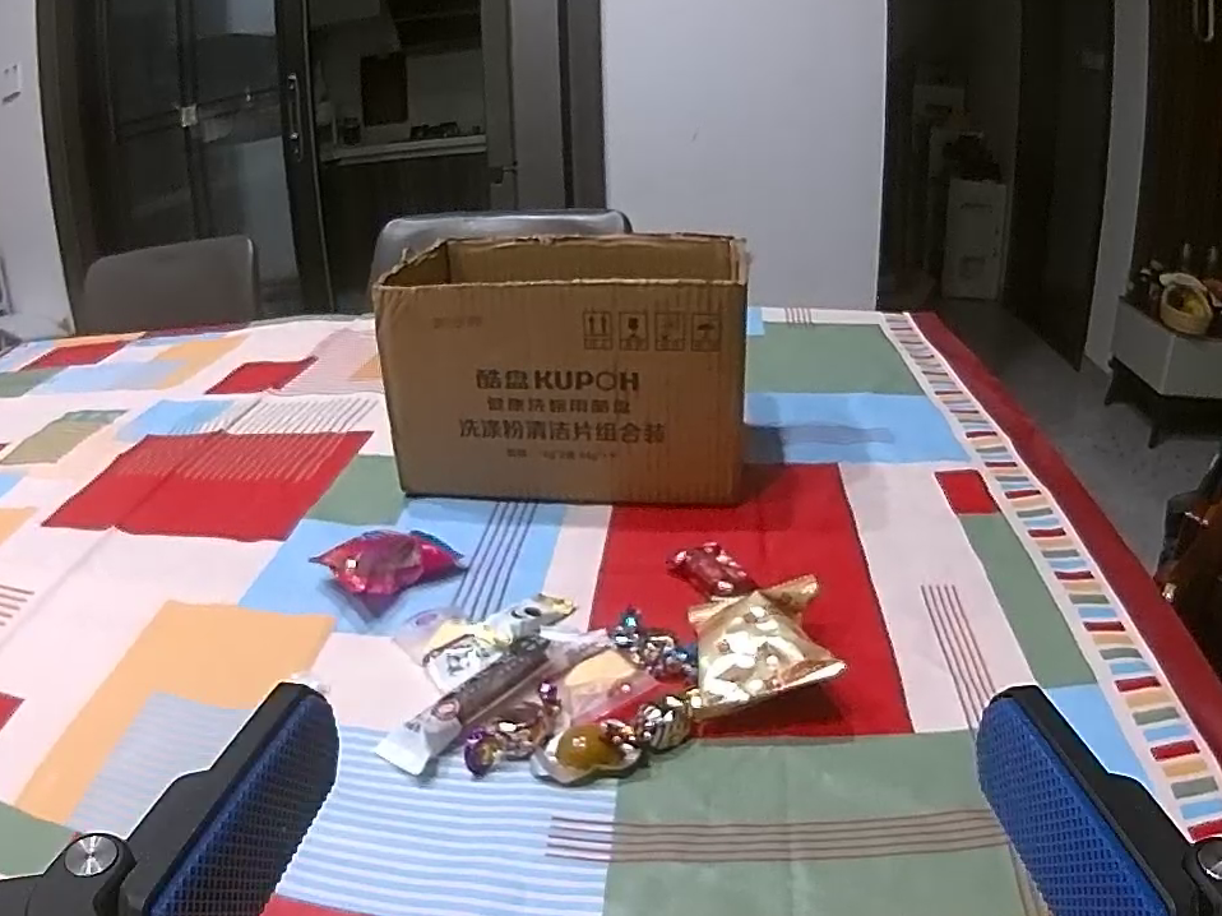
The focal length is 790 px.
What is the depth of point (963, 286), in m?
3.579
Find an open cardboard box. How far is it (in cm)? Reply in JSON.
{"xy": [565, 373], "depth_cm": 47.6}
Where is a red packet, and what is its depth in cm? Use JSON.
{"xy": [385, 563], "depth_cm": 42.7}
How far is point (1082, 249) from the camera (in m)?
2.732
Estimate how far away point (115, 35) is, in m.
1.539
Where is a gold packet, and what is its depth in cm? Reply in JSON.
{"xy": [759, 642], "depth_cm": 34.5}
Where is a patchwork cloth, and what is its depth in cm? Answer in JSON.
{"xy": [901, 470], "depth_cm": 55.7}
